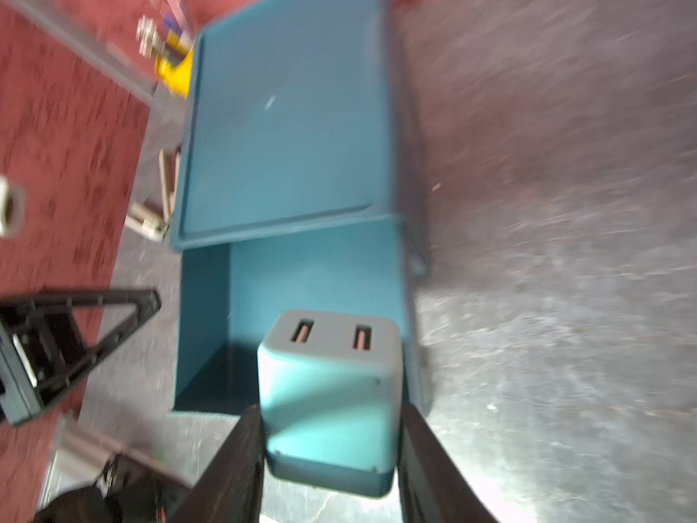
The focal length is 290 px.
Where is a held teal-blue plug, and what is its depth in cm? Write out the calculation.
Location: (331, 388)
Opposite edges: (260, 398), (401, 409)
Span in pixels = √((401 − 260)² + (409 − 398)²) = 141 px
Physical span ≈ 3.9 cm
Depth = focal length × physical span ÷ span in pixels = 290 × 3.9 ÷ 141 = 8.0 cm
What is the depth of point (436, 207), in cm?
38.1
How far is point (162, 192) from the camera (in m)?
0.625
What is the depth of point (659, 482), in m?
0.255
